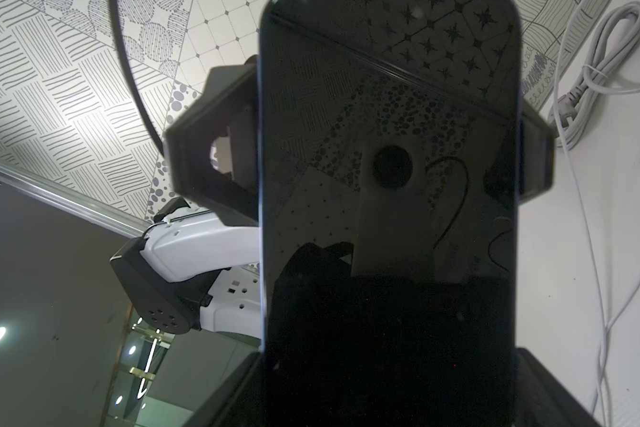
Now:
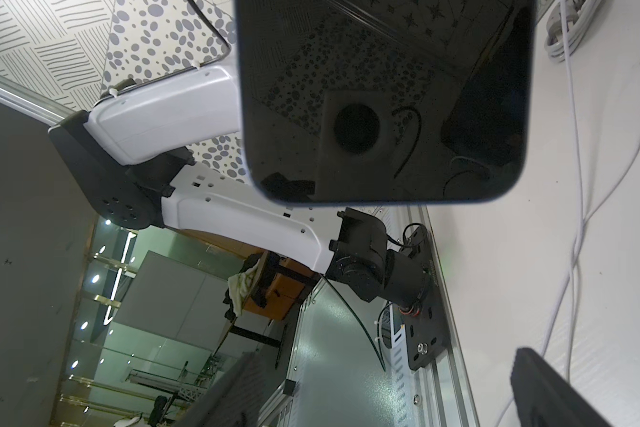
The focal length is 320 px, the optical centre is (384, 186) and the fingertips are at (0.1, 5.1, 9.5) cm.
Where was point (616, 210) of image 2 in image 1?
[637, 321]
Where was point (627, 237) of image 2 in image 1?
out of view
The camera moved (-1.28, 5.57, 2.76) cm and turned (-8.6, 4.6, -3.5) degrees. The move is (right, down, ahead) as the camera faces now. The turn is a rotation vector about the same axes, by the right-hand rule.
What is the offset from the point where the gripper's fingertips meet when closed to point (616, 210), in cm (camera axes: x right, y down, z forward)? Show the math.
In image 1: (637, 321)
Lens distortion: small, but non-square pixels can throw off triangulation
Depth by eye ≈ 26.7 cm
Right of the camera = (x - centre x) · depth / focal length = (616 - 384) · 26.7 / 320 = 19.4 cm
Down from the camera = (y - centre y) · depth / focal length = (210 - 186) · 26.7 / 320 = 2.0 cm
From the fingertips = (right, down, depth) - fingertips = (19.4, 2.0, 26.7) - (0.1, 5.1, 9.5) = (19.3, -3.1, 17.2) cm
Between the fingers? no
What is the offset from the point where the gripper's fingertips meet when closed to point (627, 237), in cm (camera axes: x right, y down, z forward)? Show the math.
In image 1: out of view, so can't triangulate
Depth by eye ≈ 25.0 cm
Right of the camera ≈ 19.0 cm
Down from the camera ≈ 3.8 cm
From the fingertips = (right, down, depth) - fingertips = (19.0, 3.8, 25.0) - (0.1, 5.1, 9.5) = (18.9, -1.3, 15.5) cm
Between the fingers? no
